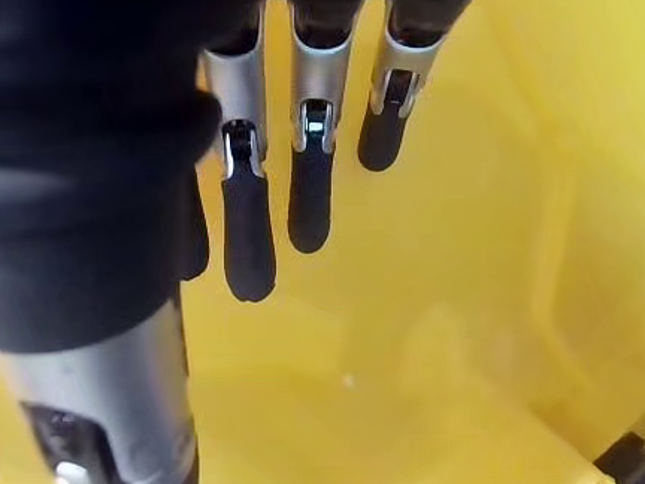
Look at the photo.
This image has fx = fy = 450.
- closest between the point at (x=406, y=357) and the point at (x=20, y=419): point at (x=20, y=419)
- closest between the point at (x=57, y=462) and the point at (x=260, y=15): point at (x=57, y=462)
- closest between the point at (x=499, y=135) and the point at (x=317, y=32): point at (x=317, y=32)
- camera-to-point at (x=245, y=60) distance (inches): 4.0
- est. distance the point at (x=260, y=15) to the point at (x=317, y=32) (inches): 0.5
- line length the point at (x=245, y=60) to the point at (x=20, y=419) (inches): 5.1
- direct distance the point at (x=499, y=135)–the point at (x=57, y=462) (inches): 6.8
